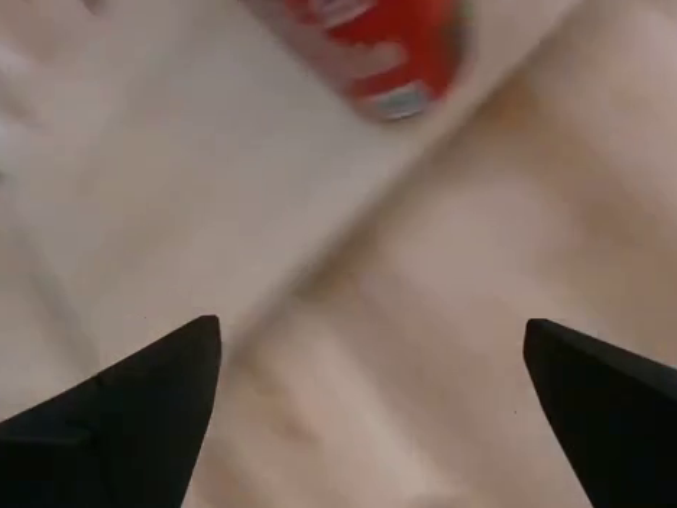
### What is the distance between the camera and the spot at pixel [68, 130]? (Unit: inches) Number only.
11.0

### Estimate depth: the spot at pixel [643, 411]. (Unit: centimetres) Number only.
7.1

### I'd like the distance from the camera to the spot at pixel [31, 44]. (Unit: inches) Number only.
14.2

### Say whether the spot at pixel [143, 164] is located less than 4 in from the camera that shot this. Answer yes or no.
No

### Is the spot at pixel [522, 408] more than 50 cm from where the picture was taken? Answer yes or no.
No

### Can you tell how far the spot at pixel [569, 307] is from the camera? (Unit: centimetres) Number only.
21.2

